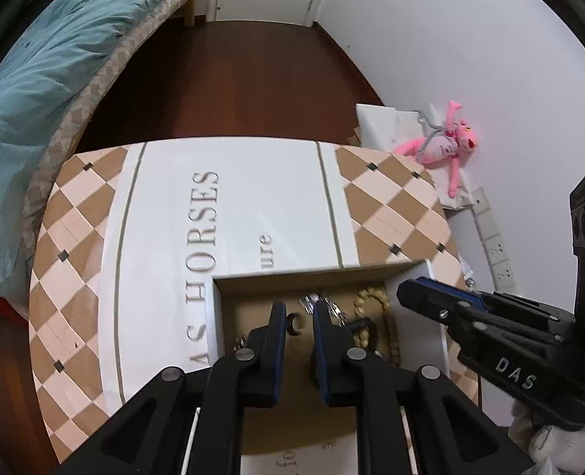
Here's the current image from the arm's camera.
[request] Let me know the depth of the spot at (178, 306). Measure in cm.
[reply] ~19.3 centimeters.
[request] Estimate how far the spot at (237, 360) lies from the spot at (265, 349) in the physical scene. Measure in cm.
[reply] ~1.3 centimeters.
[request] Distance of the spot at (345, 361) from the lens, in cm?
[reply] ~7.4 centimeters.
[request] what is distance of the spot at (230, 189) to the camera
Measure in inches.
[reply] ~9.9 inches.
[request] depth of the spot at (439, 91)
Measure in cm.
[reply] ~69.2 centimeters.
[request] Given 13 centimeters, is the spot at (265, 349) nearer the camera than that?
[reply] Yes.
